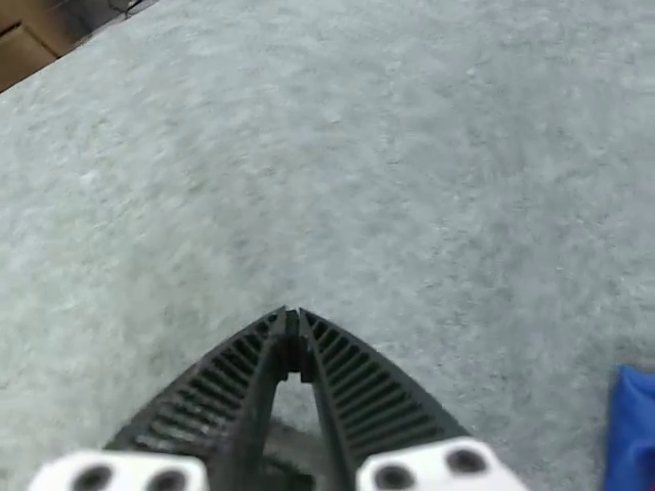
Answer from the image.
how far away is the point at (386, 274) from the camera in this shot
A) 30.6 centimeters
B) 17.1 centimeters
A)
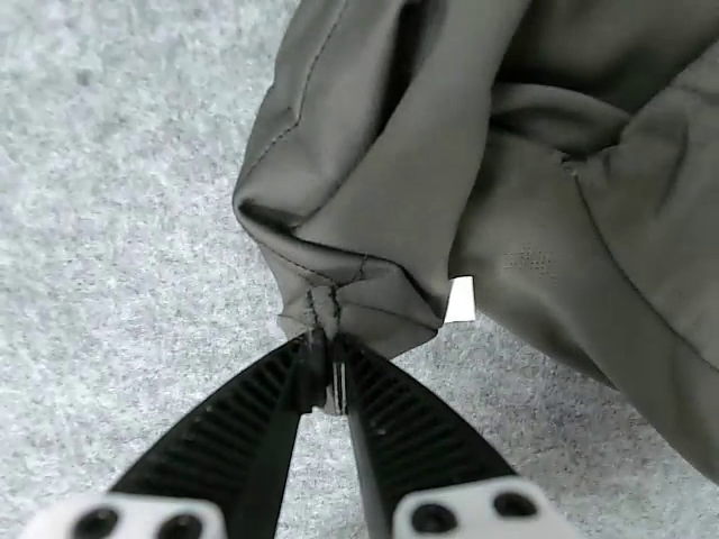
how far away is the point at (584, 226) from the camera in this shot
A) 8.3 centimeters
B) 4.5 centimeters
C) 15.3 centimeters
C)
